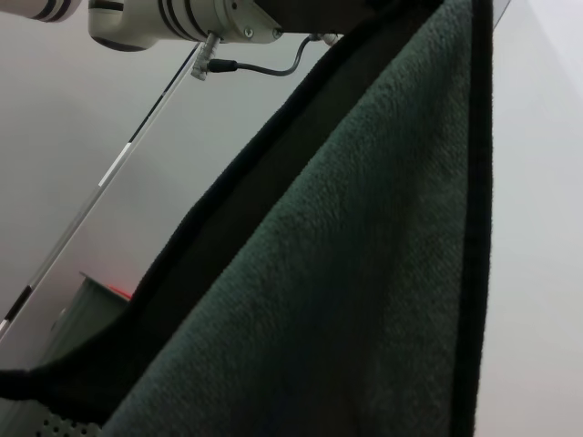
measured depth of point (x=66, y=130) ... 23.2 inches
depth reading for point (x=534, y=50) ... 32.1 inches
range to point (x=73, y=48) ... 23.6 inches
